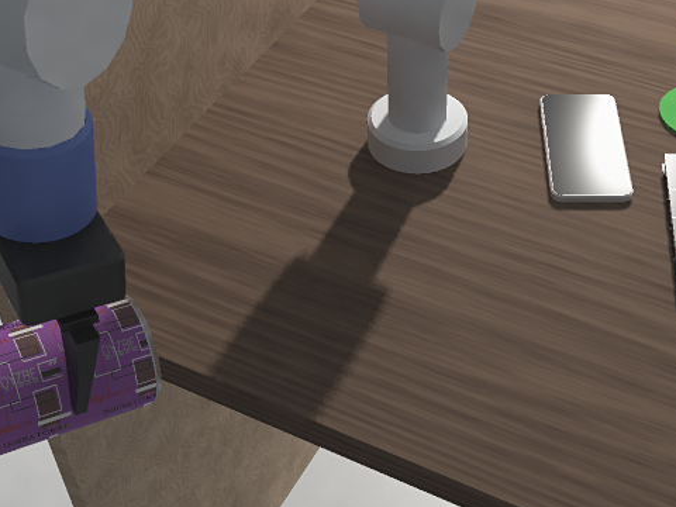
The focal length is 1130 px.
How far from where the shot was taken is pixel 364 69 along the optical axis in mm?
1164

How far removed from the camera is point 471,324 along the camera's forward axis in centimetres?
91.2

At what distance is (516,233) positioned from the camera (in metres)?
0.984

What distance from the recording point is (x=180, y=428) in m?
1.296

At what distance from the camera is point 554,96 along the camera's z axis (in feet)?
3.626

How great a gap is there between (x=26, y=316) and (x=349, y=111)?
1.914 ft

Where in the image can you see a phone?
[585, 148]

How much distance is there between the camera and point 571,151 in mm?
1046

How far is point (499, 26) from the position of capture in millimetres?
1209

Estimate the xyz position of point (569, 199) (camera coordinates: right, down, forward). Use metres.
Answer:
(0.206, -0.048, 1.005)

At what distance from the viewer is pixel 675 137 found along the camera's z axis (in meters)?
1.067

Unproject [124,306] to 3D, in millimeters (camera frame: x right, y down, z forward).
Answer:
(-130, 32, 693)
